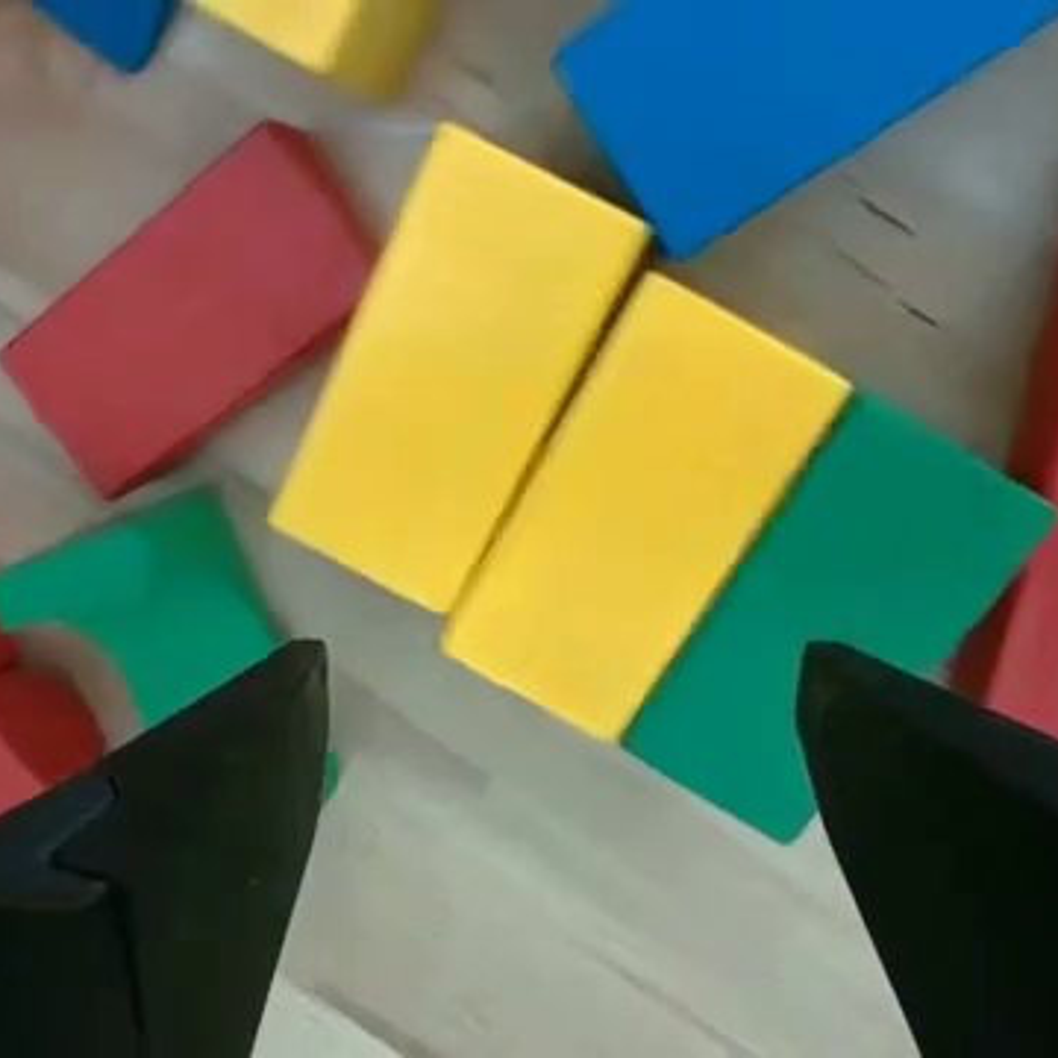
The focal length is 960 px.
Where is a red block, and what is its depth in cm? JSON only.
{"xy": [198, 312], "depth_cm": 14.7}
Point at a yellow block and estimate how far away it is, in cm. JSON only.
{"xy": [709, 407], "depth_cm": 12.7}
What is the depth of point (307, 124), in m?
0.149
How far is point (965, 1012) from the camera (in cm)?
7.6
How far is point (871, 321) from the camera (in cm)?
14.5
